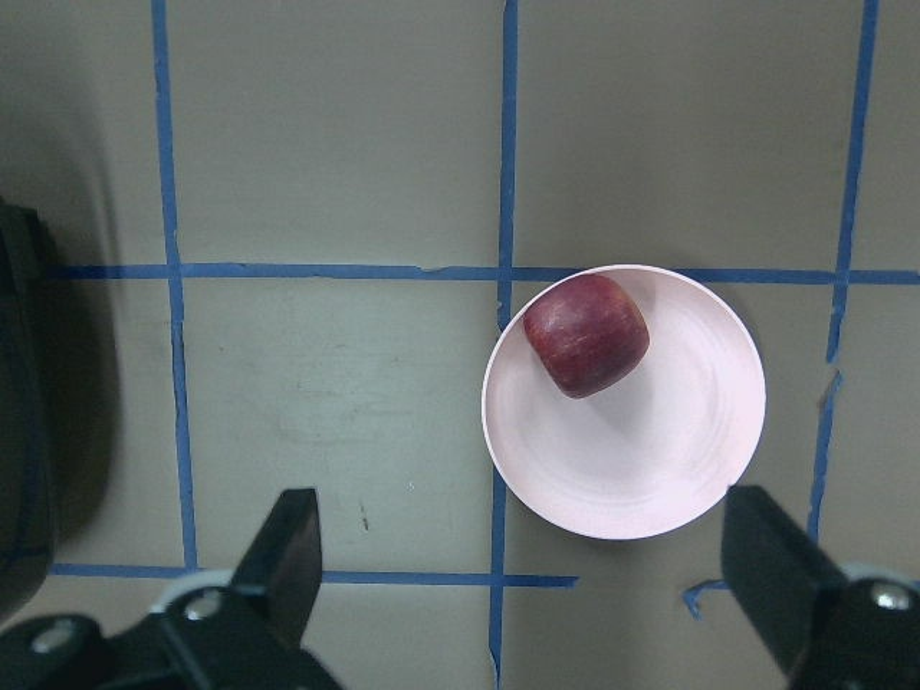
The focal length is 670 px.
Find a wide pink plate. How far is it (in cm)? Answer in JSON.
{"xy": [630, 460], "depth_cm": 49.7}
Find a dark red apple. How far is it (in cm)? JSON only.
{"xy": [585, 331], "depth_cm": 40.8}
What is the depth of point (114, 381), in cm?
49.8
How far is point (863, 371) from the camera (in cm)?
49.0
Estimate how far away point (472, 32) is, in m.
0.454
